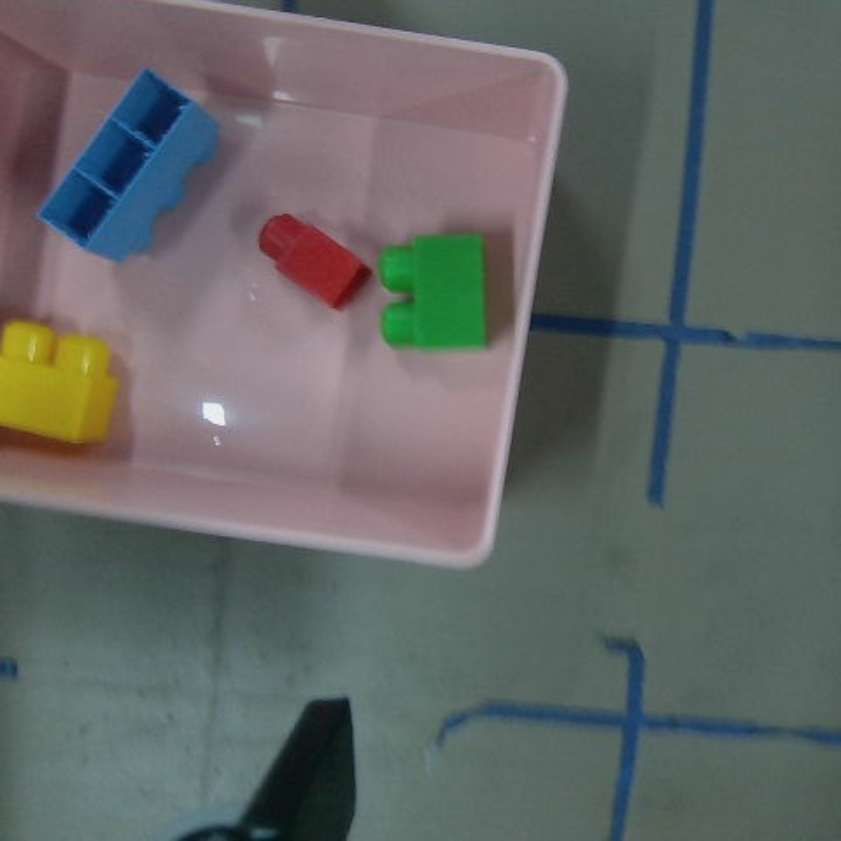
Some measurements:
Prompt: Is the yellow block on the gripper's right or left side?
Response: Left for the yellow block.

Prompt: In the robot's wrist image, does the tool tip move up or down to aim at the yellow block?
Response: Move the hand up.

Prompt: How far forward along the approach axis does the yellow block sit relative to the gripper's fingertips in metres? No need to be exact.
Response: Approximately 0.28 m.

